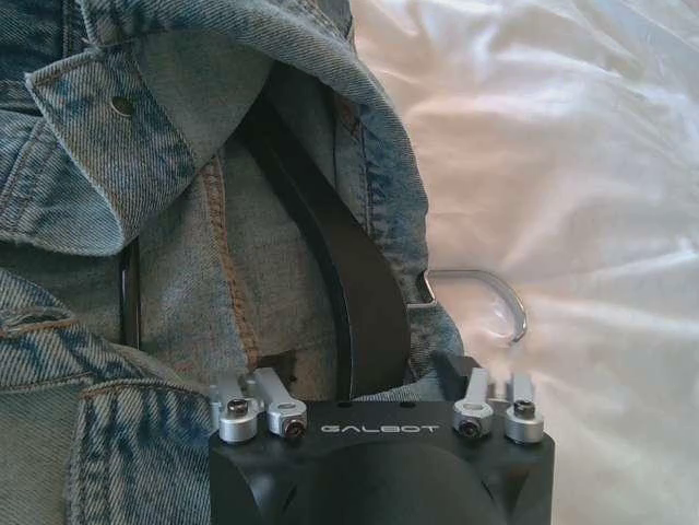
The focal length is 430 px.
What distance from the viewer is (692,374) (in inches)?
11.48

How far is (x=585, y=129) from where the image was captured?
35.7 cm

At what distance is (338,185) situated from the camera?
24.0 cm

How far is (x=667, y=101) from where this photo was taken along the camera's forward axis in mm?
467

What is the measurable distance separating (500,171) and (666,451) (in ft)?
0.681

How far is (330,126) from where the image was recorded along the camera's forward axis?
9.31 inches

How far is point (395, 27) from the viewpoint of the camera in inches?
13.29

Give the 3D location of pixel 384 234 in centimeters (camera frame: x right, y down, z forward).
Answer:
(2.3, -1.7, 23.6)

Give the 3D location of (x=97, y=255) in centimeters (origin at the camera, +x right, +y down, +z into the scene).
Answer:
(-10.1, -0.4, 17.4)

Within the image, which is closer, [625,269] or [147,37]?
[147,37]

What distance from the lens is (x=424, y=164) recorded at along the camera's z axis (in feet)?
0.973

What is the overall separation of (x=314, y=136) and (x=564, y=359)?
202 mm

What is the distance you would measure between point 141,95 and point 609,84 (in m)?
0.426

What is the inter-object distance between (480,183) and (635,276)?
136 millimetres

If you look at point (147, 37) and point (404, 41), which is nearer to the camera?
point (147, 37)

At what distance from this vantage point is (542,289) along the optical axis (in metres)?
0.280

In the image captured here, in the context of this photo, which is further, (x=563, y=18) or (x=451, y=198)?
(x=563, y=18)
